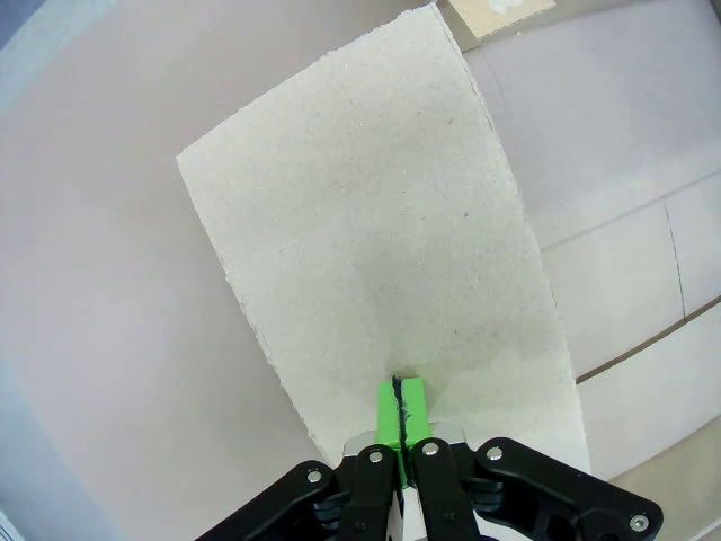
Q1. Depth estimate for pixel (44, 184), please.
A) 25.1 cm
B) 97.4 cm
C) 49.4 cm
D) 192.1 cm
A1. A

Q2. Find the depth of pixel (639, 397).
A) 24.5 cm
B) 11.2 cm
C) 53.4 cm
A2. A

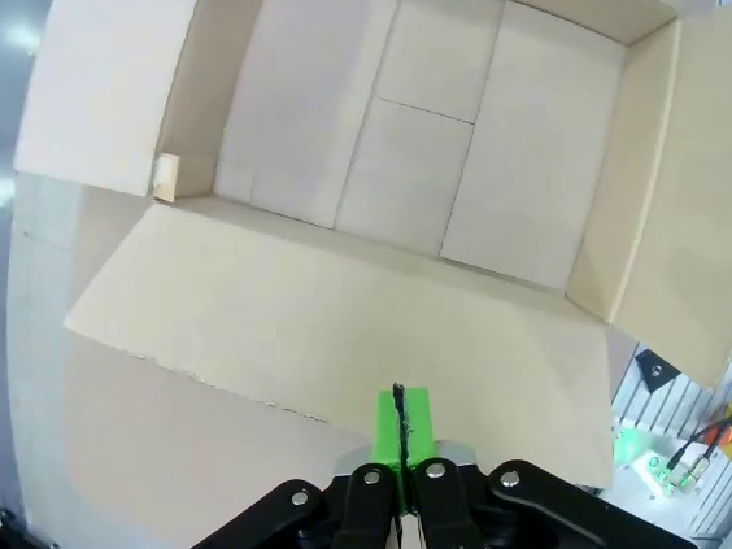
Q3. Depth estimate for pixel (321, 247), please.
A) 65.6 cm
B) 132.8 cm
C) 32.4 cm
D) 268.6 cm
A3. C

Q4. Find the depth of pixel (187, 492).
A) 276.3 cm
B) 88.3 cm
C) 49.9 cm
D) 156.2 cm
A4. C

